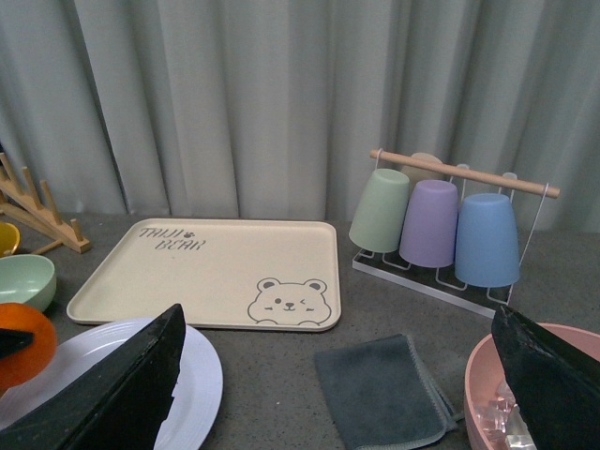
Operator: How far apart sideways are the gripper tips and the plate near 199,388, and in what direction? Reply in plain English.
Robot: 113 mm to the left, approximately.
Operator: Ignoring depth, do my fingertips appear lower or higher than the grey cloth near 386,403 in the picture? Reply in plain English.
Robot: The fingertips are higher in the picture.
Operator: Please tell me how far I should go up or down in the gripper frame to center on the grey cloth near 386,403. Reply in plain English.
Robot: 277 mm down.
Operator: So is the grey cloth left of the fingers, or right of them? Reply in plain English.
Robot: Right, as far as I can tell.
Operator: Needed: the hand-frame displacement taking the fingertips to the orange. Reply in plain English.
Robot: 267 mm to the left, 214 mm down and 159 mm forward.
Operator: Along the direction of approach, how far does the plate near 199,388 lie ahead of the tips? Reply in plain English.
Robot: Looks like 172 mm.
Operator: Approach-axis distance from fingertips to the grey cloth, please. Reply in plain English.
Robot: 165 mm along the approach axis.
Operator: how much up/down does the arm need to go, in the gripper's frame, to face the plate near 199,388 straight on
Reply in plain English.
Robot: 263 mm down in the tool frame.
